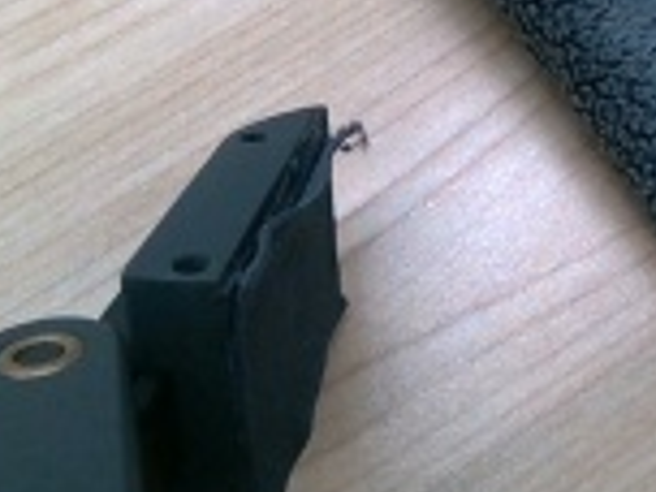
Camera-to-point at <248, 58> range? [cm] No need to be exact.
=> Maybe 12 centimeters.
Camera-to-point at <243, 412> range? [cm] No need to be exact.
=> Maybe 7 centimeters.
Camera-to-point at <425, 312> range? [cm] No need to be exact.
=> Maybe 11 centimeters.
Camera-to-point at <312, 166> range? [cm] No need to be exact.
=> Maybe 9 centimeters.
Camera-to-point at <174, 248> range? [cm] No need to be exact.
=> Maybe 7 centimeters.
